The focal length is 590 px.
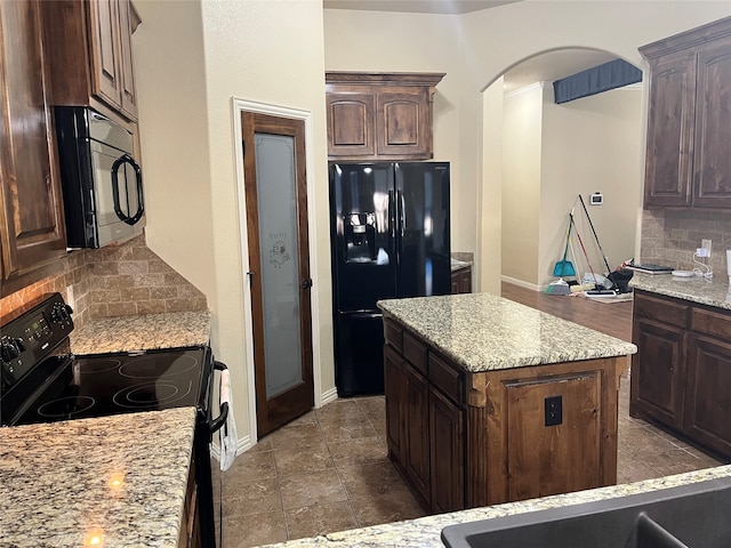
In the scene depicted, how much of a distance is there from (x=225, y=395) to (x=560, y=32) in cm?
406

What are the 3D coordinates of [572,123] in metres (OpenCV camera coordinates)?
(2.96, -2.14, 8.38)

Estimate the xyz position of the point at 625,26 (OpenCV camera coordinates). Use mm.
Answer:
(1852, -1763, 4188)

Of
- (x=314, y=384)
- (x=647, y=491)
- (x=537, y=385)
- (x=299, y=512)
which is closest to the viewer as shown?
(x=647, y=491)

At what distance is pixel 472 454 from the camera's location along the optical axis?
218cm

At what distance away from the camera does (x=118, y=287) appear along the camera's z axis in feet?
10.5

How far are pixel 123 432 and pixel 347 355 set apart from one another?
2853 millimetres

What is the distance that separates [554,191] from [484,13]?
152 inches

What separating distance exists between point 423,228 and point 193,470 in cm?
298

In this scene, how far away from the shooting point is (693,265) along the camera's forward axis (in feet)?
13.0

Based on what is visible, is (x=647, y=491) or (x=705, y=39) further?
(x=705, y=39)

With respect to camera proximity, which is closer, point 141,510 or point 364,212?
point 141,510

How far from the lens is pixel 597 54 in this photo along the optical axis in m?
6.73

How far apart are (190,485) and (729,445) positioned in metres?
2.82

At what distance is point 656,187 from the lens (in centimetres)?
390

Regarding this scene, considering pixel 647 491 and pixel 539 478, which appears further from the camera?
pixel 539 478

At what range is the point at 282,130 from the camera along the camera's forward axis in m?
3.71

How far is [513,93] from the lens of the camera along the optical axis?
29.5 ft

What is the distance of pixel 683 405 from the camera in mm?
3398

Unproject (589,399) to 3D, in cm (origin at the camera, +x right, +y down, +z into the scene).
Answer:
(86, 48, 224)

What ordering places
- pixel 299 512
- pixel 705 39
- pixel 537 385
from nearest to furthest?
1. pixel 537 385
2. pixel 299 512
3. pixel 705 39

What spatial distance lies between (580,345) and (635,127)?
7463mm

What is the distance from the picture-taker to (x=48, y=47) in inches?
71.1
